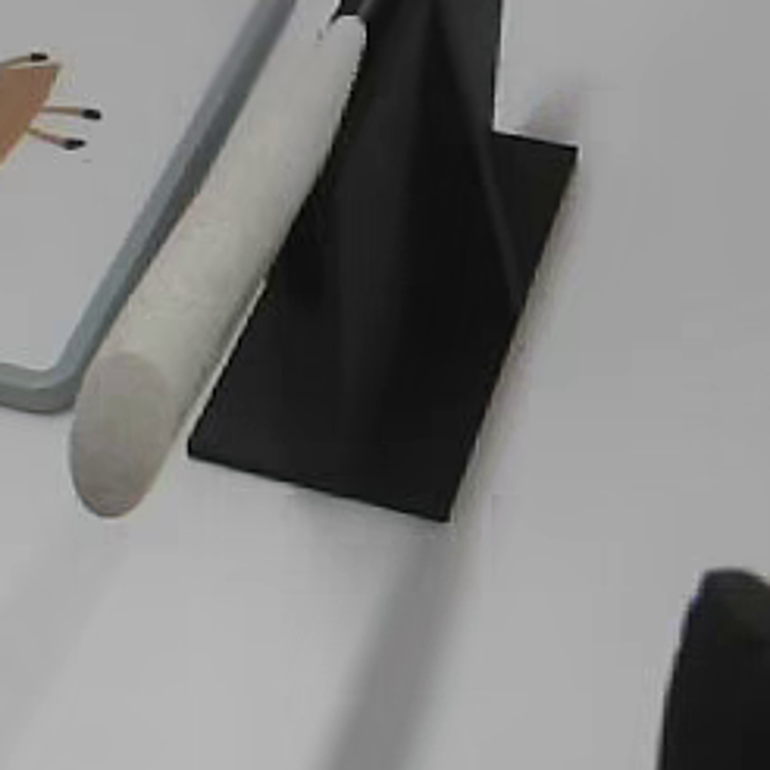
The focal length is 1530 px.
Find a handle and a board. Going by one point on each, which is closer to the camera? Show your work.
Handle: at (148, 374), depth ≈ 27.1 cm
Board: at (23, 86), depth ≈ 53.4 cm
Depths: 27.1 < 53.4
Closer to the camera: handle
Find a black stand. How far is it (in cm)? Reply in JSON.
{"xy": [364, 367], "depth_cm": 41.0}
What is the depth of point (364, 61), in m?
0.356
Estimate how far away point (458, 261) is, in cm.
44.9
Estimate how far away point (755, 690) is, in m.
0.101
